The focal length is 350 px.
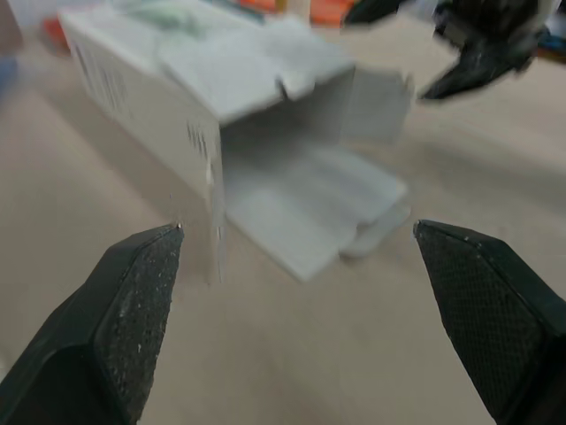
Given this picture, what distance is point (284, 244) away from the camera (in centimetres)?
25.9

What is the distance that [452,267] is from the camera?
84mm

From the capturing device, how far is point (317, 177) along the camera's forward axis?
12.40 inches

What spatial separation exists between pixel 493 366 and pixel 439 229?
0.113 feet

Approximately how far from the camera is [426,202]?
0.308 metres

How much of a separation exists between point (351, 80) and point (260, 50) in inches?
3.31

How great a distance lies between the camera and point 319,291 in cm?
23.7

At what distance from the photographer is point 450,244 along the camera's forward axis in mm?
85

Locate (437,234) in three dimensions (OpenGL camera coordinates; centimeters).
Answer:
(4.1, -0.5, -9.2)

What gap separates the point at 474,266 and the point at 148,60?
260 millimetres

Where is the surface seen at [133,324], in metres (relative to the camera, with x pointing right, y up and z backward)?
(-0.029, -0.021, -0.066)

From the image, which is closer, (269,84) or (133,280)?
(133,280)

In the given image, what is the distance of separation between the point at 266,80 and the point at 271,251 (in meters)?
0.121

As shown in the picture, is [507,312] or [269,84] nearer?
[507,312]

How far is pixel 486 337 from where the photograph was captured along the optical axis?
70mm

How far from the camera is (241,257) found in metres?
0.255

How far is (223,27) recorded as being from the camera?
0.307m

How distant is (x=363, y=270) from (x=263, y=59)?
0.565ft

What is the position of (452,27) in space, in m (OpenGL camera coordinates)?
(0.117, 0.130, -0.237)

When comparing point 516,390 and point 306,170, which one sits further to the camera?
point 306,170
